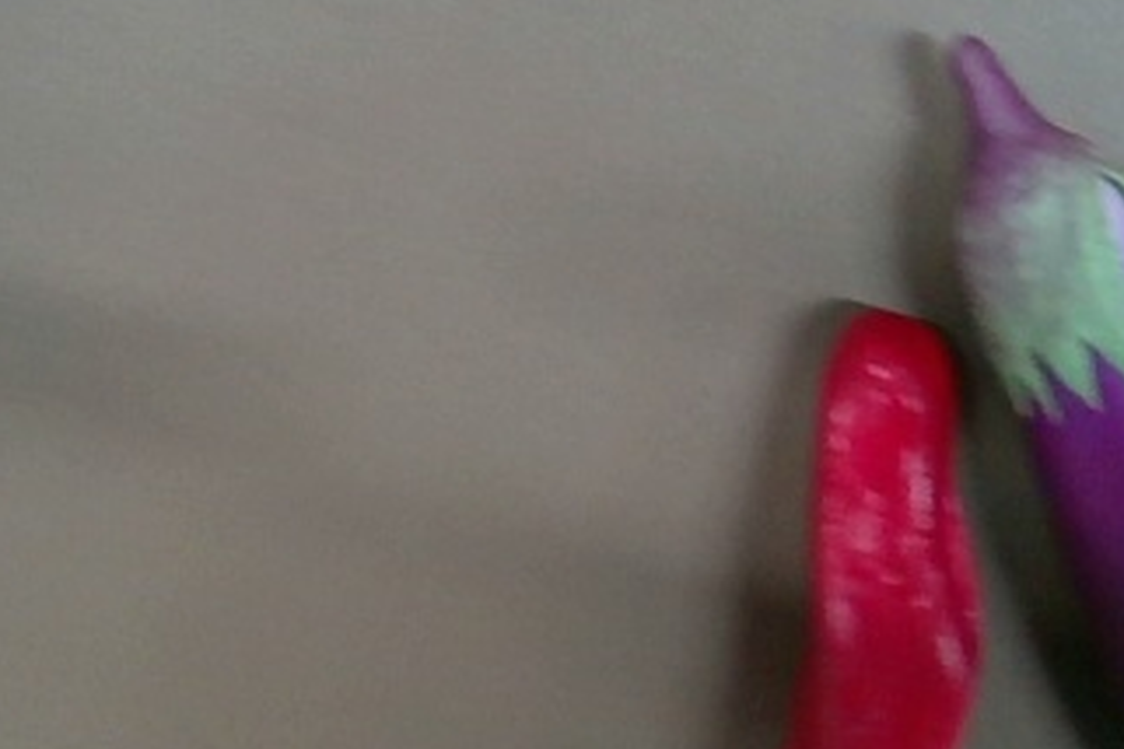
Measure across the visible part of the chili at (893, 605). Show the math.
Real size ≈ 3.7 cm
Edge pixels: (811, 595), (981, 617)
Size in pixels = sqrt((981 - 811)^2 + (617 - 595)^2) = 171 px
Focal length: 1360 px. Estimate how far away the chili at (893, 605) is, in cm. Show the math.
Depth = focal length * real size / size in pixels = 1360 * 3.7 / 171 = 29.4 cm
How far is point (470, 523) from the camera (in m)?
0.326
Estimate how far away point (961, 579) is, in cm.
29.3
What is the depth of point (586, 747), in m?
0.341
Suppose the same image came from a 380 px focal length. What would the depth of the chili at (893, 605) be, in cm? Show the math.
Depth = focal length * real size / size in pixels = 380 * 3.7 / 171 = 8.2 cm
